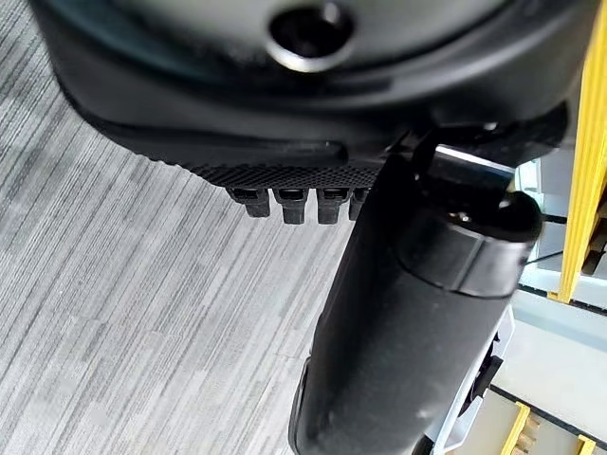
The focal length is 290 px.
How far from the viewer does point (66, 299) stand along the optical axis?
541 millimetres

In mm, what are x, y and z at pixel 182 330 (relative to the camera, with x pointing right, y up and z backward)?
(-353, -237, -744)

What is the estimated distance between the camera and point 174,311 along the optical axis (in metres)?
0.711

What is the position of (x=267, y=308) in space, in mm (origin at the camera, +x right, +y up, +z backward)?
(-167, -229, -942)

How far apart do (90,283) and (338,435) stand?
0.658m

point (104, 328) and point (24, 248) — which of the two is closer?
point (24, 248)

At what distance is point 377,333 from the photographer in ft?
0.217

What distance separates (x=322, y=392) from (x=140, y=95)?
0.083 m

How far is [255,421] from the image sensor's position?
1.087m

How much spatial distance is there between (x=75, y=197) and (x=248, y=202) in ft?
1.733

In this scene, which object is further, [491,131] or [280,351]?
[280,351]

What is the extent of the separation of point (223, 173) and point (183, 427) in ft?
3.337

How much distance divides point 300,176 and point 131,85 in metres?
0.061

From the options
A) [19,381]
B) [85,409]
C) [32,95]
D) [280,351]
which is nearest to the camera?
[32,95]

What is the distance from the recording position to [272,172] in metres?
0.100

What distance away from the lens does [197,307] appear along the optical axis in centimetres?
75.4

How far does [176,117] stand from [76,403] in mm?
831

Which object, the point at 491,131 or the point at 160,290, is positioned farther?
the point at 160,290

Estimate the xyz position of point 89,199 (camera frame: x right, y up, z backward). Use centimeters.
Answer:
(-41.8, 7.2, -52.2)

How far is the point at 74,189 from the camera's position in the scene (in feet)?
1.648

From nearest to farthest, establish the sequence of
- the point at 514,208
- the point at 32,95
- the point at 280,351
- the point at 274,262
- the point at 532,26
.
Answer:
the point at 532,26
the point at 514,208
the point at 32,95
the point at 274,262
the point at 280,351

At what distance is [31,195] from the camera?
0.465 m

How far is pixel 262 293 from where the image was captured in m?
0.902
